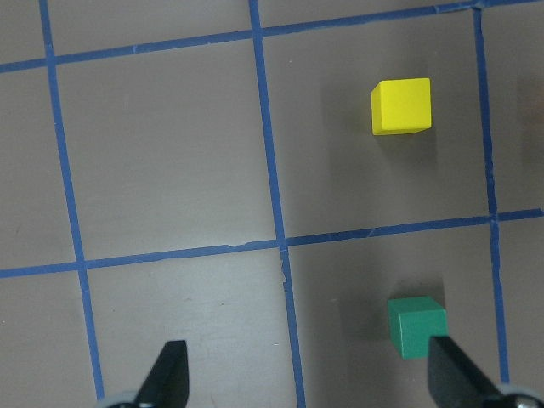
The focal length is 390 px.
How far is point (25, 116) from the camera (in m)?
0.456
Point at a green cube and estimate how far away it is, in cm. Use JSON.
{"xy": [417, 327], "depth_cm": 40.8}
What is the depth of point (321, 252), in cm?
45.5
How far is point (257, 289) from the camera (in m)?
0.461
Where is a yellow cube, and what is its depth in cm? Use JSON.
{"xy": [401, 106], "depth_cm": 39.3}
